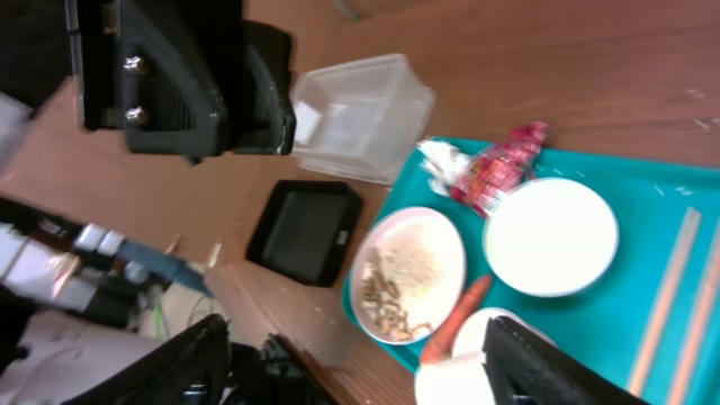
Where is the teal tray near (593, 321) left-right relative to the gripper fingers, and how far?
1: right 218mm
2: left 218mm
1
Please say distance from gripper finger tip until the white bowl near (416, 219).
1: 436mm
2: 646mm
3: 295mm
1
How far is the teal tray beyond where the jaws currently end, along the gripper axis?
1: 189mm
2: 1172mm
3: 347mm
4: 638mm
1
Along the approach direction, how far is the red wrapper past the fingertips?
1: 683mm
2: 359mm
2
quick check: the red wrapper left or right of the tool tip
1: left
2: right
2
